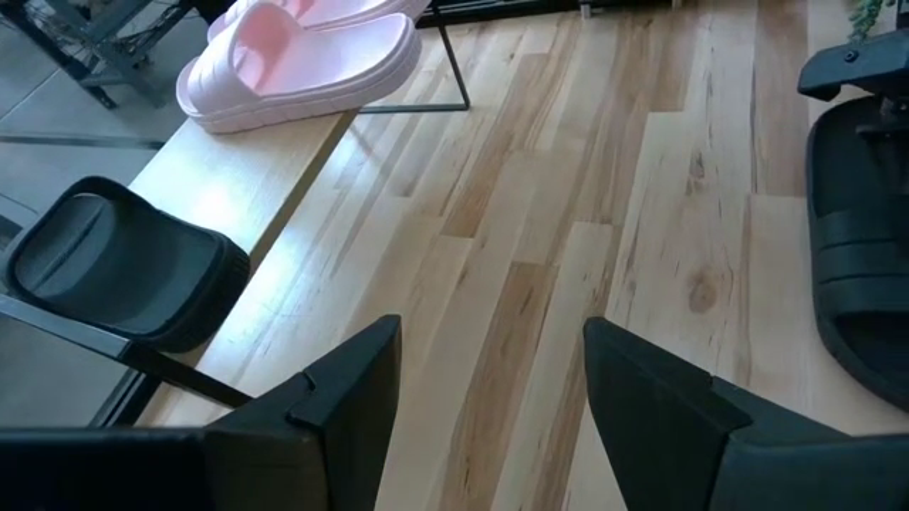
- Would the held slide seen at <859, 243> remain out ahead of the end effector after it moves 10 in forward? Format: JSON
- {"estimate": false}
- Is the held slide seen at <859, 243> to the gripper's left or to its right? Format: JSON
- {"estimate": "right"}
